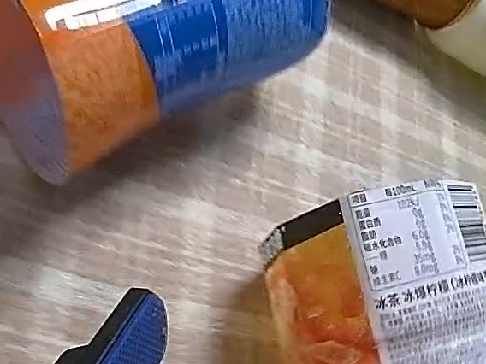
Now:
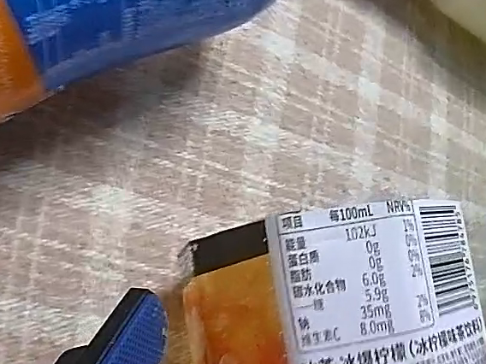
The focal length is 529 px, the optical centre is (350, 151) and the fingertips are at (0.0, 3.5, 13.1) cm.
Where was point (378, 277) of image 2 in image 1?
[423, 233]
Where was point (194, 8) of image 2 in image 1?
[264, 54]
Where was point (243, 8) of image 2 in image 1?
[295, 55]
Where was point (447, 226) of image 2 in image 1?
[468, 199]
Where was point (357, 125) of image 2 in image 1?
[382, 148]
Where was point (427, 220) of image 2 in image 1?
[453, 194]
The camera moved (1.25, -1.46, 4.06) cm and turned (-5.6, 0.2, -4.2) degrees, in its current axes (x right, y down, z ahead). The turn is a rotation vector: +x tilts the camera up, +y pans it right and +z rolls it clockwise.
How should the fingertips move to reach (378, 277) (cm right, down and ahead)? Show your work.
In image 1: (423, 233)
Lens distortion: small
Without the rotation = (423, 233) rotated by (5.6, -0.2, 4.2) degrees = (416, 186)
Shift in y = 186 - 277 = -91 px
Pixels from centre = 186 - 151 = 35 px
Depth = (focal length * move down - pixels from centre * move ahead) / shift = (529 * (-1.46) - 35 * 4.06) / (-91) = (-772.34 - 142.1) / (-91) = -914.44 / (-91) = 10.0 cm
Right of the camera = (x - centre x) * depth / focal length = (378 - 350) * 10.0 / 529 = 0.5 cm
Down from the camera = (y - centre y) * depth / focal length = (277 - 151) * 10.0 / 529 = 2.4 cm
Offset = (right, down, depth) - fingertips = (0.5, 2.4, 10.0) - (0.0, 3.5, 13.1) = (0.5, -1.1, -3.1) cm
Would the fingertips close on that exact spot? no
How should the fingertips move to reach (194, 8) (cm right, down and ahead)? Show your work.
In image 1: (264, 54)
Lens distortion: too large to triangulate
Depth by eye ≈ 12.0 cm
Right of the camera ≈ -3.8 cm
Down from the camera ≈ -3.5 cm
Offset = (right, down, depth) - fingertips = (-3.8, -3.5, 12.0) - (0.0, 3.5, 13.1) = (-3.8, -7.0, -1.1) cm
Would the fingertips close on that exact spot? no
